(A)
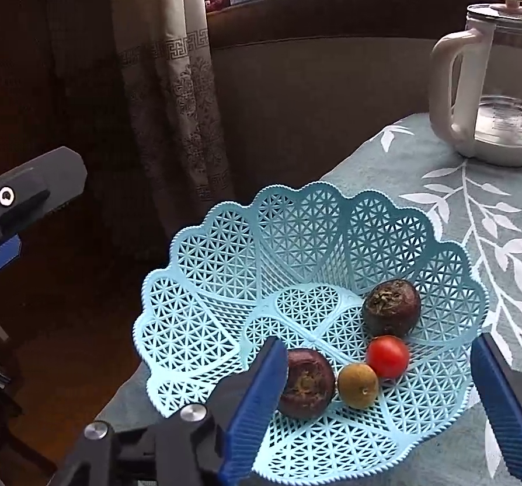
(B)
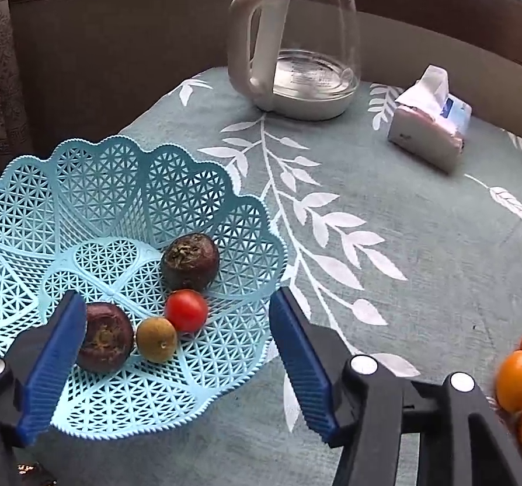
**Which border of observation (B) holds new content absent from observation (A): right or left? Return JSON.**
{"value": "right"}

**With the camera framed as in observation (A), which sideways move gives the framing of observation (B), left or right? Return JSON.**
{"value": "right"}

